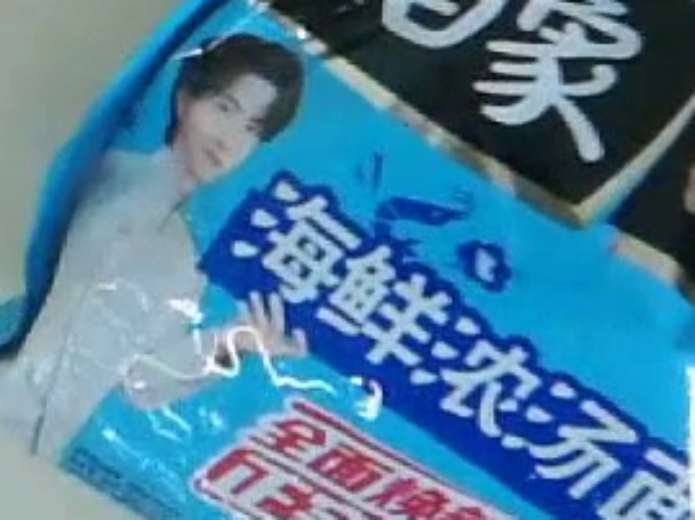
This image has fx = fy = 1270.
camera depth of the packet located at (430, 319): 19.1 centimeters
point (419, 203) camera range: 18.9 centimeters
distance camera to point (29, 425): 21.2 centimeters
point (577, 433) depth (from camera): 19.4 centimeters
